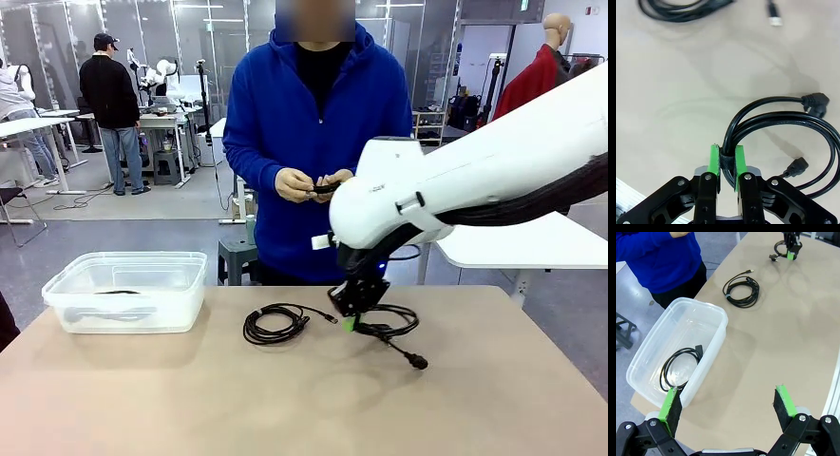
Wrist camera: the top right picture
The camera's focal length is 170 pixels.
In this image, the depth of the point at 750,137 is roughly 26.3 centimetres.
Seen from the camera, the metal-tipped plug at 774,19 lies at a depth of 20.3 centimetres.
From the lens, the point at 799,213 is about 7.5 centimetres away.
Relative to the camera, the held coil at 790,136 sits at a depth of 26.0 centimetres.
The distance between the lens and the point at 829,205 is 31.1 centimetres.
